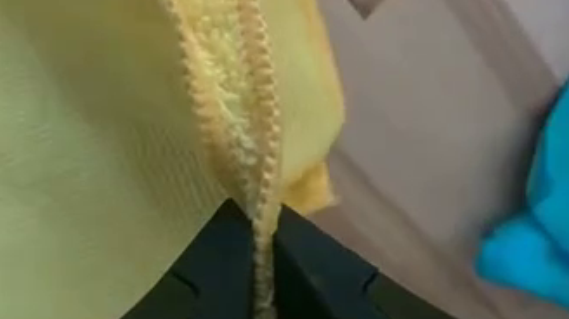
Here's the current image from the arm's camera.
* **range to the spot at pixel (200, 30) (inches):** 4.1
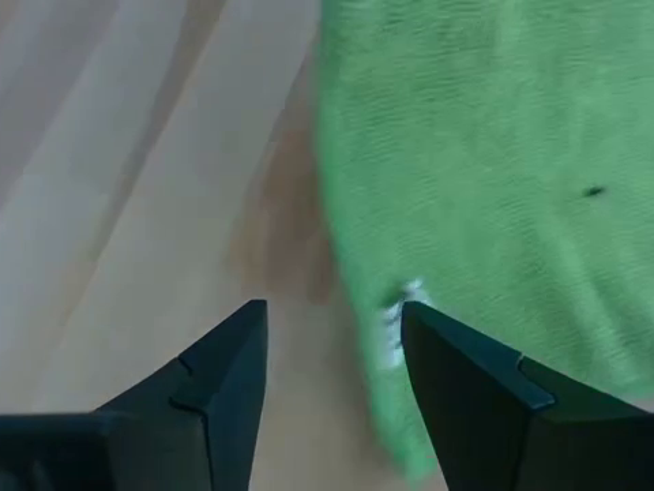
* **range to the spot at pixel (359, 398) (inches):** 5.9
